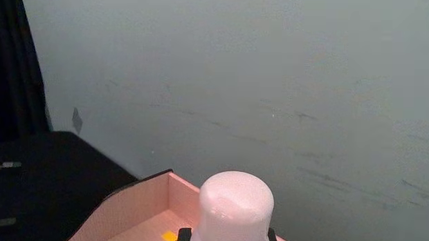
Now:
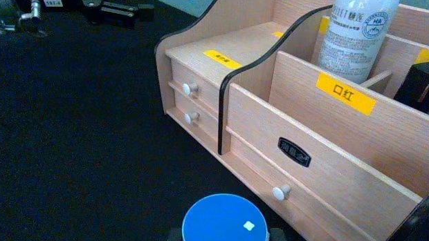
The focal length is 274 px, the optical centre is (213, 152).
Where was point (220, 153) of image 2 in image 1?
out of view
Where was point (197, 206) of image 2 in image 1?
out of view
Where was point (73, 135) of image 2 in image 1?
out of view
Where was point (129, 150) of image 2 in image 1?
out of view
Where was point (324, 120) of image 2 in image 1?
out of view
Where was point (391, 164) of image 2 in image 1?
out of view
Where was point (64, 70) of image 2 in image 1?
out of view
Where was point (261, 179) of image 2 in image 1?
out of view
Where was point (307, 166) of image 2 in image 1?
out of view
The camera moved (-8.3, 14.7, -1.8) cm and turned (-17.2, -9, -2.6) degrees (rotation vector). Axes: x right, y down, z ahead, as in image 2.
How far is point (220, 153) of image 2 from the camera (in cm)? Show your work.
Same point in image 1: out of view, so can't triangulate
Depth by eye ≈ 29.0 cm
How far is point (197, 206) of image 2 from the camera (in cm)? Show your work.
Same point in image 1: out of view, so can't triangulate
Depth by eye ≈ 18.4 cm
